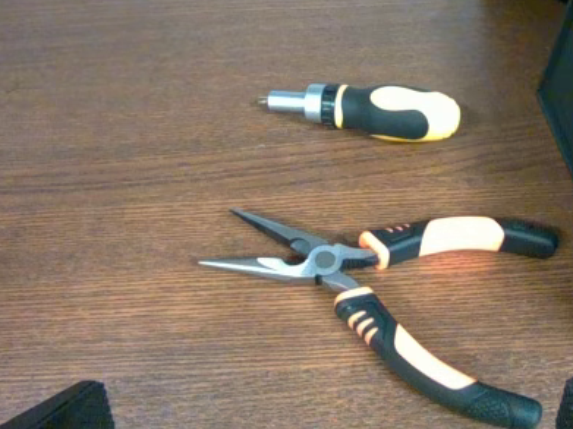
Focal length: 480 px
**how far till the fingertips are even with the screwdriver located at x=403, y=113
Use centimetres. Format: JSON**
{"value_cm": 18.3}

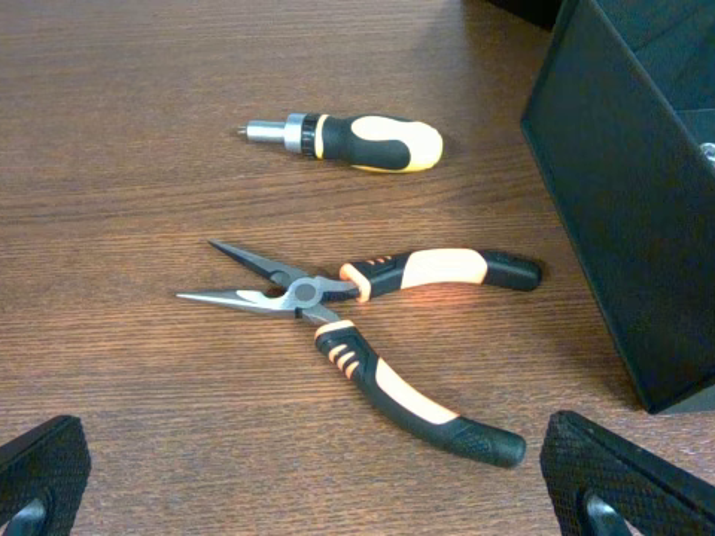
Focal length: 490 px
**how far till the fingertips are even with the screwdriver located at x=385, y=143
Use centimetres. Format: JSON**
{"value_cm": 18.3}

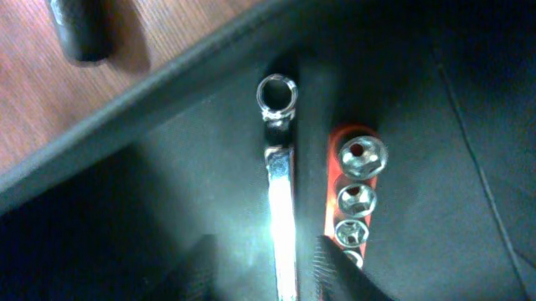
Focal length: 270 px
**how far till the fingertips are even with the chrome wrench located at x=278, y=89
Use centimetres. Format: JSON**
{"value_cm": 3.1}

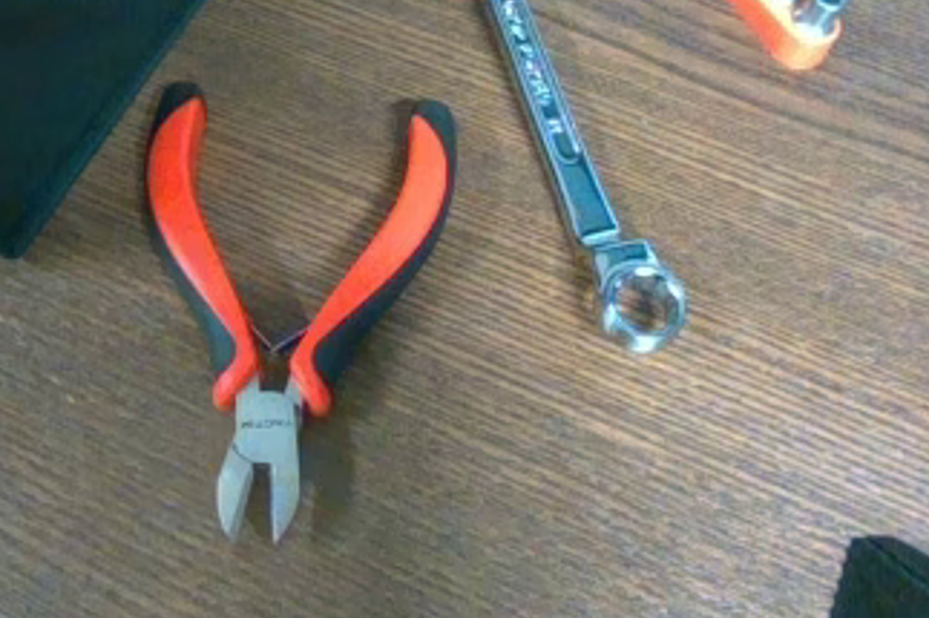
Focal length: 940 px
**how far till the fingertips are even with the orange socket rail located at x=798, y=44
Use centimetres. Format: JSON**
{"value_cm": 17.6}

